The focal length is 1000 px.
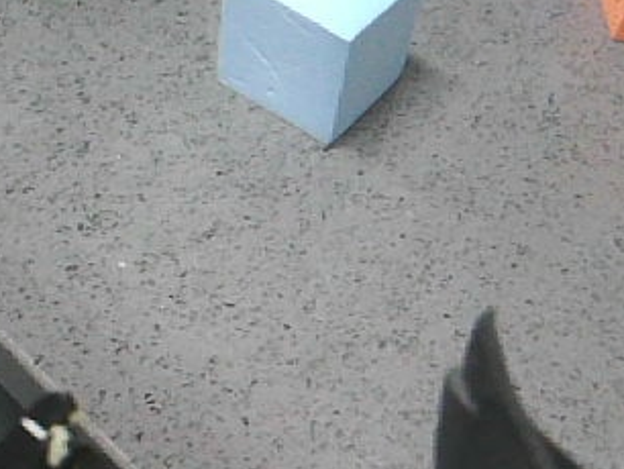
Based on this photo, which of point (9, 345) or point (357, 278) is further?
point (357, 278)

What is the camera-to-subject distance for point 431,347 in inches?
14.23

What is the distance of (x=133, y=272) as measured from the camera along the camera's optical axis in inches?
14.36

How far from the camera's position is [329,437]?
0.335m

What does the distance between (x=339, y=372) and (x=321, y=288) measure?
3.5cm

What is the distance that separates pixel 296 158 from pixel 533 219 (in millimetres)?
97

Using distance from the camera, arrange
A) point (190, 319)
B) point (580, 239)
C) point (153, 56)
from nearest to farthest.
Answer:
point (190, 319) → point (580, 239) → point (153, 56)

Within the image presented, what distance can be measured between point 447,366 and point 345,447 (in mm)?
50

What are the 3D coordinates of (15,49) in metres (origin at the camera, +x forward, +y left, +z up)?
(0.427, 0.129, 0.080)

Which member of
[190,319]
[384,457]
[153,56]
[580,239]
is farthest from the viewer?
[153,56]

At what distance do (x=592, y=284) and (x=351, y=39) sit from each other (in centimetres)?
12.9

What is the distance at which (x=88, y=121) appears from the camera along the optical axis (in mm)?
407

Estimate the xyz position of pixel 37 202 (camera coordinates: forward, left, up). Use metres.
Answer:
(0.378, 0.105, 0.012)

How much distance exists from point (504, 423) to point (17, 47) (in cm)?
37.2

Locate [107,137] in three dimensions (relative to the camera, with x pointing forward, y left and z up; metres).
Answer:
(0.403, 0.083, 0.039)

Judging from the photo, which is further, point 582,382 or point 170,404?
point 582,382

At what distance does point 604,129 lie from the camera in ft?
1.448

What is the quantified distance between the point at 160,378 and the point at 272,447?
44mm

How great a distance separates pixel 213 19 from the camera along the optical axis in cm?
45.5

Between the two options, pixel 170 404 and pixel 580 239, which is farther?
pixel 580 239

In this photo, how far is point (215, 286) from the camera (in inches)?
14.40

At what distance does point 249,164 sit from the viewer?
404mm

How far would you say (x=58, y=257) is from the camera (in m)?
0.364
